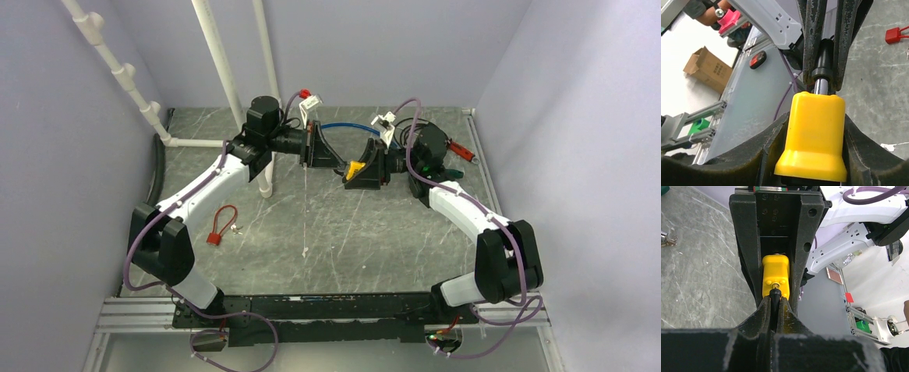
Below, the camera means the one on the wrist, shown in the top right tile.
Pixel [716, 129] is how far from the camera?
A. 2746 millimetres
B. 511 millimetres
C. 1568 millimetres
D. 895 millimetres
D
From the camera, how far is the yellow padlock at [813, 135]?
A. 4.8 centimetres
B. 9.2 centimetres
B
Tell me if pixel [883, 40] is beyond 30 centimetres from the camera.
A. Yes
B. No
A
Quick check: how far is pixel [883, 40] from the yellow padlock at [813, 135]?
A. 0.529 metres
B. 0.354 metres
A
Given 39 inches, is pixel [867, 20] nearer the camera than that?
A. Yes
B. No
A
